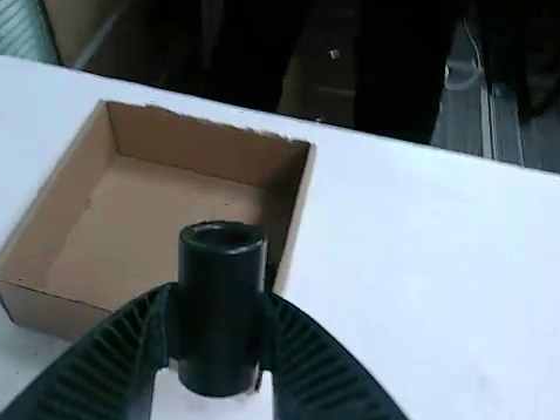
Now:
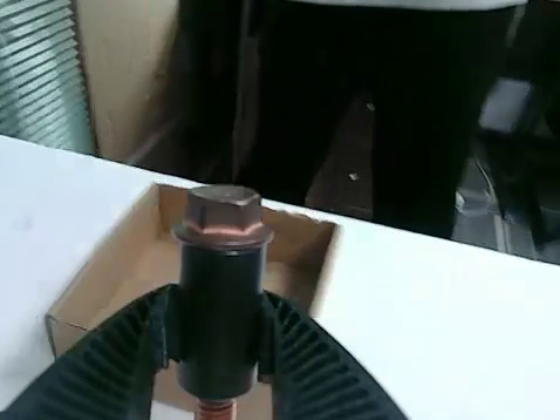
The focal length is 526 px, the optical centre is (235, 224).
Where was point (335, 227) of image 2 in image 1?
[309, 147]
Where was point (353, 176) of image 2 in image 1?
[333, 53]
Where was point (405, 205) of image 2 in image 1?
[389, 89]
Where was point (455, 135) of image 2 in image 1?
[445, 9]
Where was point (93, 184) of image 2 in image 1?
[37, 97]
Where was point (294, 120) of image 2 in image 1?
out of view
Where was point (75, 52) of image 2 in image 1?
out of view
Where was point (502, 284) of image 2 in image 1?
[487, 197]
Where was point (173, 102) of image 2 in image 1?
out of view
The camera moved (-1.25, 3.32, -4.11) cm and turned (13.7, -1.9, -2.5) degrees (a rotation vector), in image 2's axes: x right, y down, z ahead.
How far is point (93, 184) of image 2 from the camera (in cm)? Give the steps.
In image 1: (37, 97)
Lens distortion: small
Without the rotation = (37, 97) rotated by (-13.7, 1.9, 2.5) degrees = (65, 218)
Disparity in y = 218 - 184 = 34 px
Pixels from centre = 218 - 224 = -6 px
Depth = (focal length · move down - pixels from centre · move ahead) / disparity = (526 · 3.32 - (-6) · (-4.11)) / 34 = (1746.32 - 24.66) / 34 = 1721.66 / 34 = 50.6 cm
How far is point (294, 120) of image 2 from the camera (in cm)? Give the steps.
In image 1: out of view, so can't triangulate
Depth ≈ 89.0 cm
